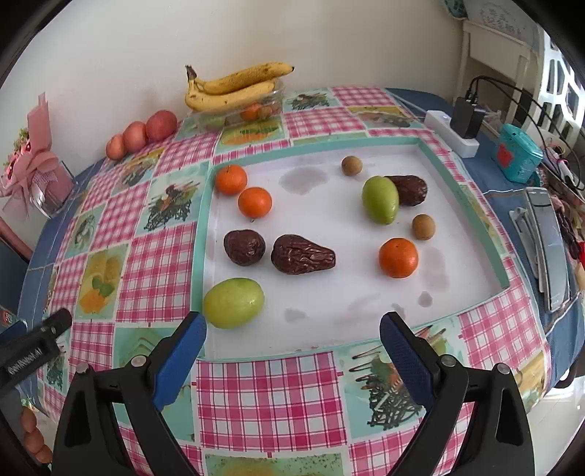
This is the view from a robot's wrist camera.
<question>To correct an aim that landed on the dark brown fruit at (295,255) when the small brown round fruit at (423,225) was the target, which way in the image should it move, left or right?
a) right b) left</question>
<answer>a</answer>
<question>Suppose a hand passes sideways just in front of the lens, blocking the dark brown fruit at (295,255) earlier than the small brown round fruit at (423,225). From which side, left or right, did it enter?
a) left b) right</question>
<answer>a</answer>
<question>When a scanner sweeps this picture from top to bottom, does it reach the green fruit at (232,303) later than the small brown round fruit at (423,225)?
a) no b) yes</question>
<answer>b</answer>
